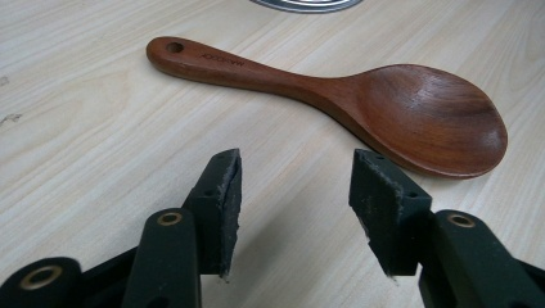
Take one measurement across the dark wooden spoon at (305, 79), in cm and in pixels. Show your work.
Physical size ≈ 19.9 cm
Endpoints: (181, 38), (505, 146)
Size in the image = √((505 - 181)² + (146 - 38)²) = 342 px
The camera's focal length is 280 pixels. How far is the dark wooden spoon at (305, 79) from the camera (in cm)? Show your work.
Distance from the camera = focal length · physical size / size in the image = 280 · 19.9 / 342 = 16.3 cm
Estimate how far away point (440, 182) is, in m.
0.160
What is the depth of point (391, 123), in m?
0.161
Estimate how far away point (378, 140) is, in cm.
15.4
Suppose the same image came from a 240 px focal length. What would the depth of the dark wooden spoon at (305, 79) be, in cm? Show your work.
Distance from the camera = focal length · physical size / size in the image = 240 · 19.9 / 342 = 14.0 cm
